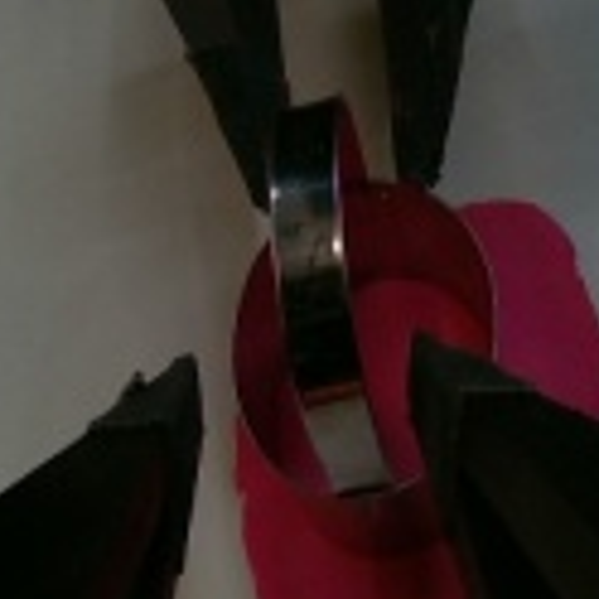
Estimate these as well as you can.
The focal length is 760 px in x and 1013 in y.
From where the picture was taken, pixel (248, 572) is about 186 mm away.
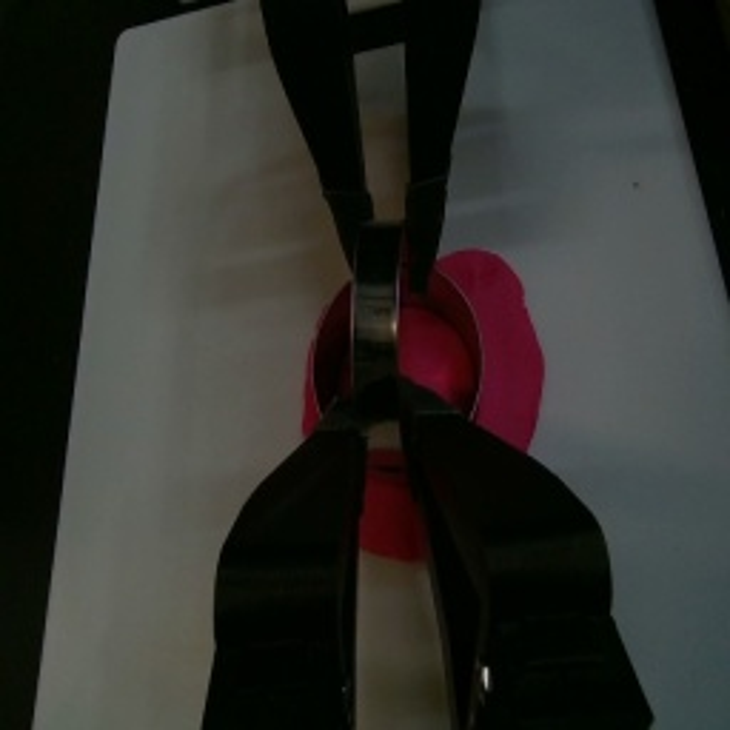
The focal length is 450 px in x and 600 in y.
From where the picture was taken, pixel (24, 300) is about 190 mm away.
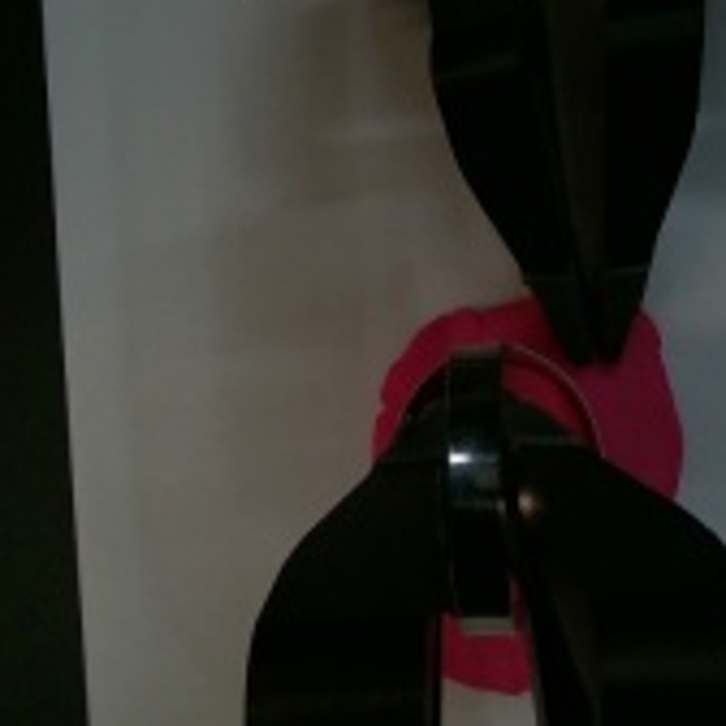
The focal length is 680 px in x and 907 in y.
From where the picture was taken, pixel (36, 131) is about 258 mm away.
